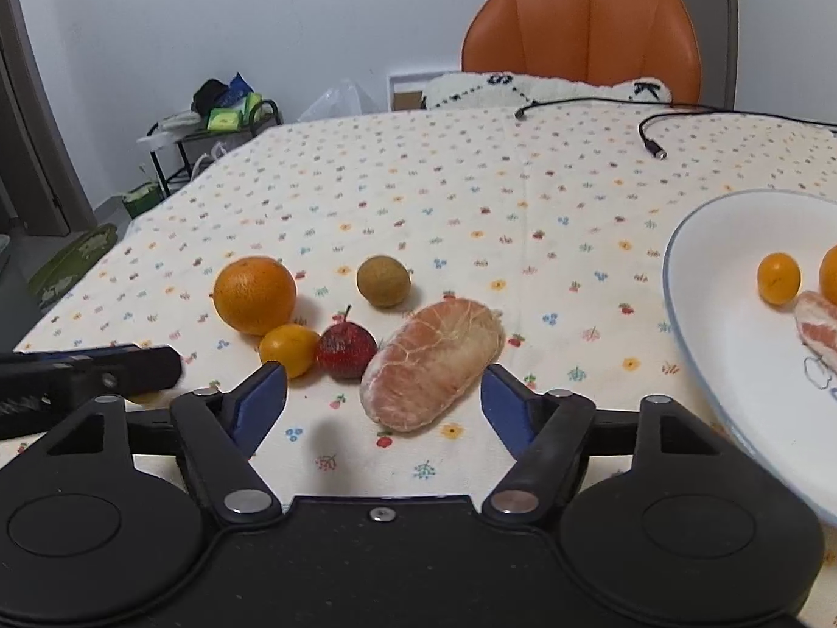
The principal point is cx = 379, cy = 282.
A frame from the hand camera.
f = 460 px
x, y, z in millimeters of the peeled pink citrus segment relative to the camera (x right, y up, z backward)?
(26, -32, -180)
